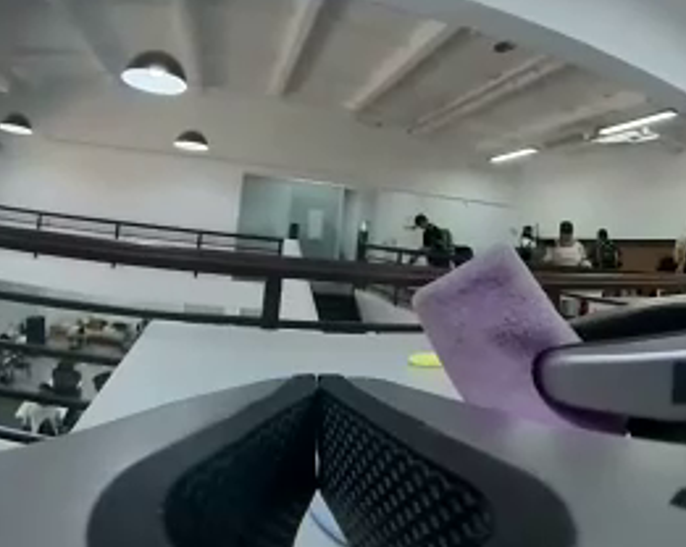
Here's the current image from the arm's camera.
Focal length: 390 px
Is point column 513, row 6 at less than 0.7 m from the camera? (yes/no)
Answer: No.
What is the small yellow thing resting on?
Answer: The white table
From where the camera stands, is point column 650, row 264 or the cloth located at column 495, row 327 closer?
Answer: The cloth located at column 495, row 327.
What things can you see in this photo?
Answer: I can see gripper jaws, a purple piece of material, a white table, a yellow object, dark railings, hanging lamps and several people in the background.
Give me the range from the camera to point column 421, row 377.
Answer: 1.02 m.
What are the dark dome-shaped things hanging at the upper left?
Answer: They are hanging ceiling lamps.
